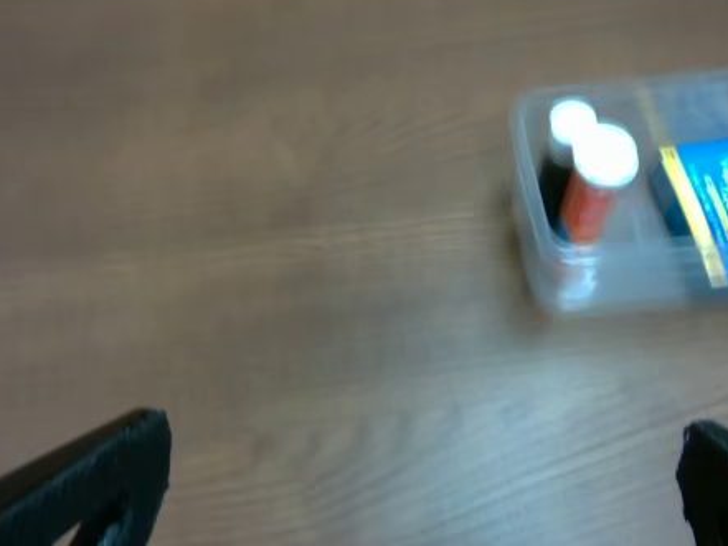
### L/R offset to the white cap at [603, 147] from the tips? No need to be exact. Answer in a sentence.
The TCP must translate sideways to align with the white cap at [603, 147], by 4 inches to the right.

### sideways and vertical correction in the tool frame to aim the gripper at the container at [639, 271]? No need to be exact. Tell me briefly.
Shift 5 inches to the right and 3 inches down.

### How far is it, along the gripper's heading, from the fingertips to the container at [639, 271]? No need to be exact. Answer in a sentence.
Along the tool axis, the container at [639, 271] sits beyond the tool tip by 8 inches.

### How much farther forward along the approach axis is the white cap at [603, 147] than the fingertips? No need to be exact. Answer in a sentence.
Only counting the approach direction, the white cap at [603, 147] is forward of the fingertip plane by 8 inches.

